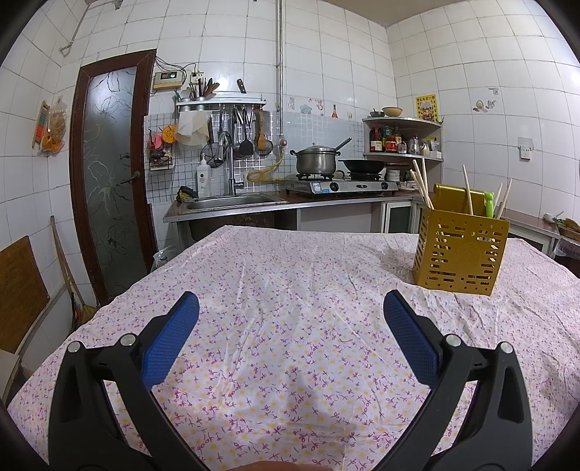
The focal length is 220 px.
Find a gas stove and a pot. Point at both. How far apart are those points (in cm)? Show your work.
Gas stove: pixel (313, 185), depth ≈ 114.6 cm
Pot: pixel (315, 159), depth ≈ 124.9 cm
Difference in the image plane ≈ 18.0 cm
Depth difference = 124.9 - 114.6 = 10.3 cm
Distance = √(difference in the image plane² + depth difference²) = √(18.0² + 10.3²) = 20.7 cm
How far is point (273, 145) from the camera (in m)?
1.480
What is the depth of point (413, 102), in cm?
171.3
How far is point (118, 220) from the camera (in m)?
1.199
